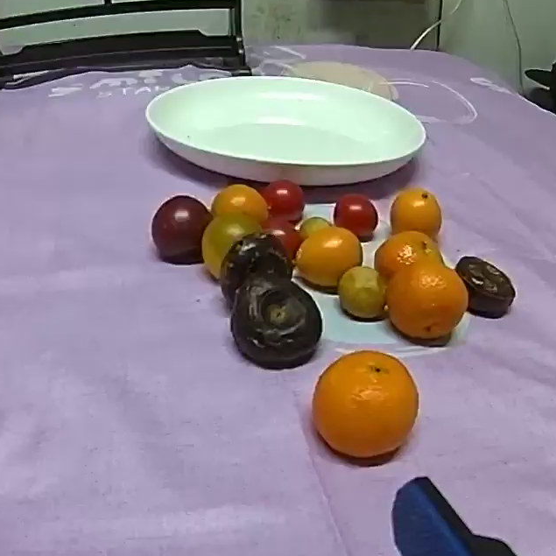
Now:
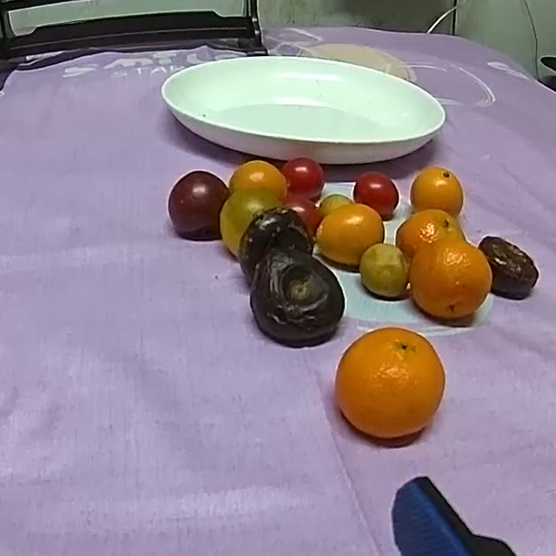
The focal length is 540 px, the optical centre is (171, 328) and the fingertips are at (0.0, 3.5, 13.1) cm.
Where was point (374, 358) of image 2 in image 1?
[348, 381]
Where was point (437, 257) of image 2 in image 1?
[413, 280]
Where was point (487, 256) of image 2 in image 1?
[463, 276]
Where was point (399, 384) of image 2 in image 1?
[372, 405]
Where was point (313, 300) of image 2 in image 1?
[291, 324]
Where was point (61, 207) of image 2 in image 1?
[46, 229]
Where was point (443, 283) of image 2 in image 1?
[419, 305]
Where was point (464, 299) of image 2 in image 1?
[440, 319]
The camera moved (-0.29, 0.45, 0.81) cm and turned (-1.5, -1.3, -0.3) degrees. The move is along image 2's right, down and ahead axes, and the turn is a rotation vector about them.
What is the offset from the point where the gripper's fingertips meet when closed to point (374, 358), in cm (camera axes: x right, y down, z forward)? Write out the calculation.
Same point in image 1: (348, 381)
Lens distortion: too large to triangulate
Depth: about 19.7 cm
Right of the camera: about 7.8 cm
Down from the camera: about 1.2 cm
Offset = (right, down, depth) - fingertips = (7.8, 1.2, 19.7) - (0.0, 3.5, 13.1) = (7.8, -2.3, 6.6) cm
Would closing now pinch that exact spot? no
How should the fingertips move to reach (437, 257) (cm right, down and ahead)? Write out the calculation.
Same point in image 1: (413, 280)
Lens distortion: too large to triangulate
Depth: about 24.2 cm
Right of the camera: about 13.1 cm
Down from the camera: about -3.5 cm
Offset = (right, down, depth) - fingertips = (13.1, -3.5, 24.2) - (0.0, 3.5, 13.1) = (13.1, -7.0, 11.1) cm
Would closing now pinch that exact spot? no
